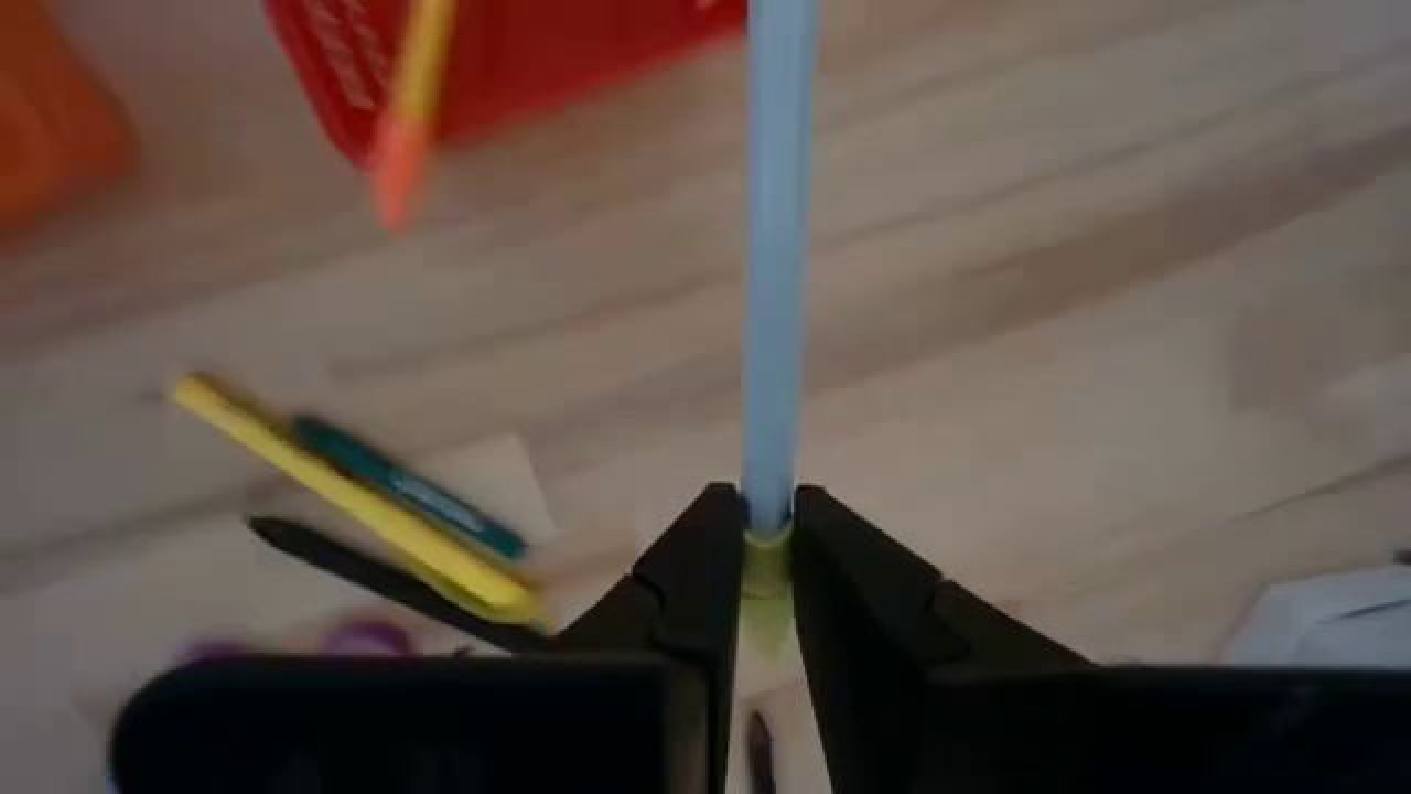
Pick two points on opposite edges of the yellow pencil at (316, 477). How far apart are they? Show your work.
Real size ≈ 13.6 cm
Opposite edges: (177, 384), (531, 620)
Size in pixels = √((531 − 177)² + (620 − 384)²) = 425 px
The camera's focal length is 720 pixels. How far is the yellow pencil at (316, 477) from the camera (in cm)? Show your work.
Distance from the camera = focal length × real size / size in pixels = 720 × 13.6 / 425 = 23.0 cm
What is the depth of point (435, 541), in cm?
24.1
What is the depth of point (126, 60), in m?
0.200
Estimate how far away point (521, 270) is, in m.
0.232
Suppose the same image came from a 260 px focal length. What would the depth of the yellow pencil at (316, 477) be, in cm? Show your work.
Distance from the camera = focal length × real size / size in pixels = 260 × 13.6 / 425 = 8.3 cm
